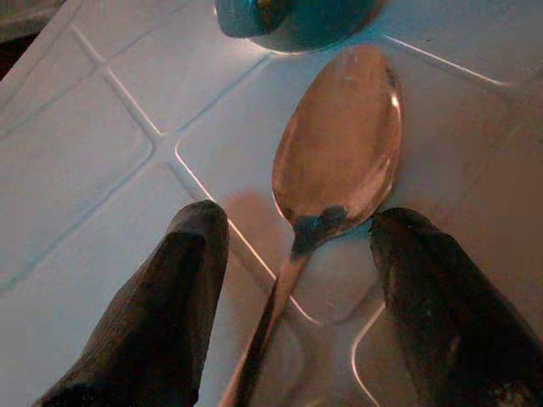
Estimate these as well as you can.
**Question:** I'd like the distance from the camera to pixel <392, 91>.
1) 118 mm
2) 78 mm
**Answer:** 1)

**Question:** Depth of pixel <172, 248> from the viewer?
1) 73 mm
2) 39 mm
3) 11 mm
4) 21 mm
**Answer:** 1)

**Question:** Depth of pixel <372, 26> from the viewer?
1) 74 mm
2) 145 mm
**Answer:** 2)

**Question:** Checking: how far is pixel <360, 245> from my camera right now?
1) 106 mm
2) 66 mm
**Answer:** 1)

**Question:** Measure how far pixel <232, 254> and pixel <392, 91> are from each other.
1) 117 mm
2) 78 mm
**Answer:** 2)

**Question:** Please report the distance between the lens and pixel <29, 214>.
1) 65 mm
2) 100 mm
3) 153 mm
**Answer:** 3)

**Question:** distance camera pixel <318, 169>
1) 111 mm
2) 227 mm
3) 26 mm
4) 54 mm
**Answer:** 1)

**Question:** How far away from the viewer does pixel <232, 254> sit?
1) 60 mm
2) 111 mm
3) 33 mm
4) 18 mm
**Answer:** 2)

